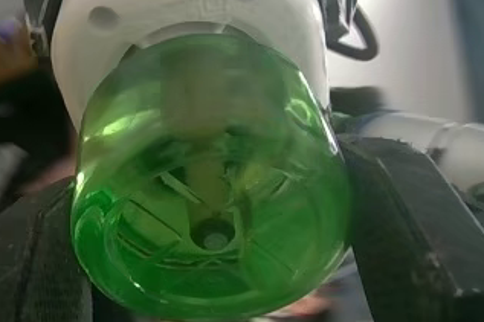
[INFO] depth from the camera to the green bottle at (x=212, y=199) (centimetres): 9
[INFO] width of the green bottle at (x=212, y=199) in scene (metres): 0.04
